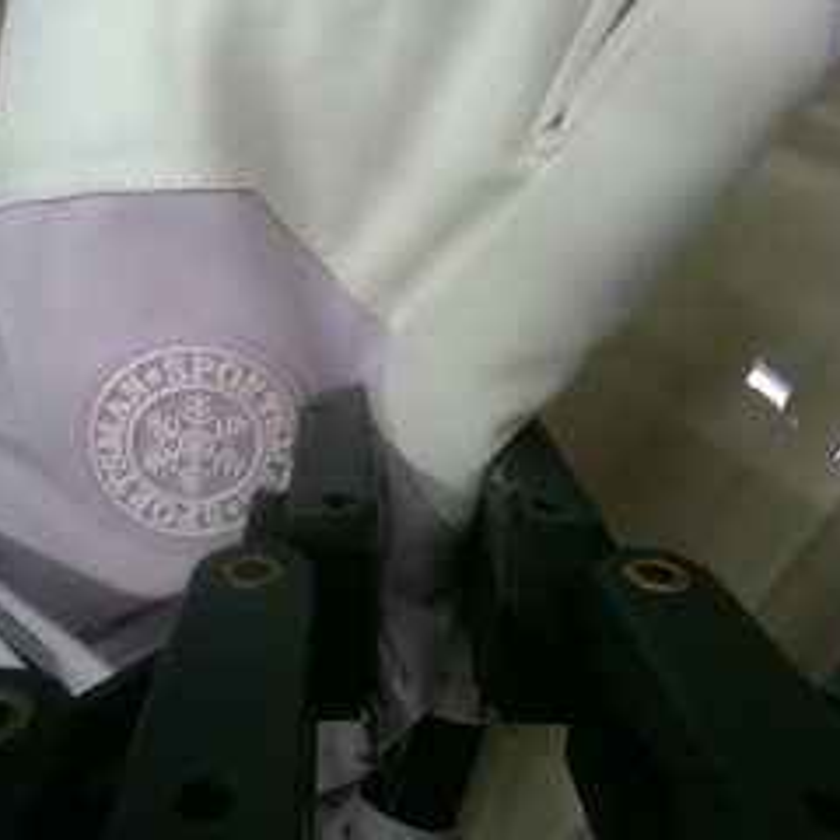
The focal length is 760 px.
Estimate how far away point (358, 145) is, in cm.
8.9
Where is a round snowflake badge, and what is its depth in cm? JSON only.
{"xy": [190, 432], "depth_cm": 9.0}
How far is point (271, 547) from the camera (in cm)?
7.3
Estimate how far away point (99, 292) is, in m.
0.09
